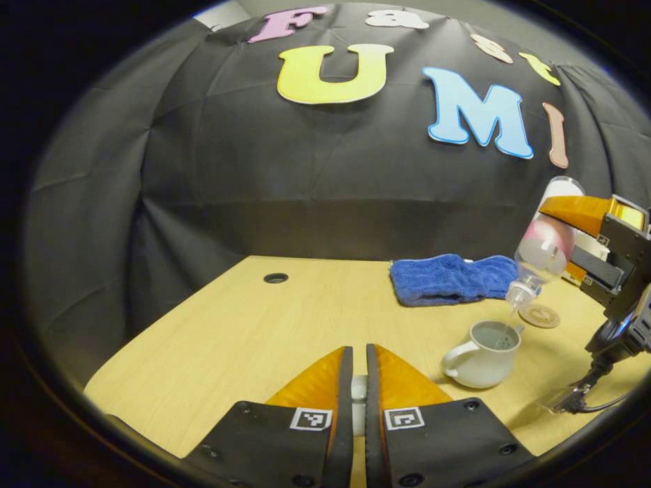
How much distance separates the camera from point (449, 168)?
~51.8cm

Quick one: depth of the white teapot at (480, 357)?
~15.6cm

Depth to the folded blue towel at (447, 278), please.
~40.5cm

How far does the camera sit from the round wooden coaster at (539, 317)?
~25.2cm

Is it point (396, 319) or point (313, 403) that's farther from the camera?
Point (396, 319)

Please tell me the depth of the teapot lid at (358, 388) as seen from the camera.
~8.2cm

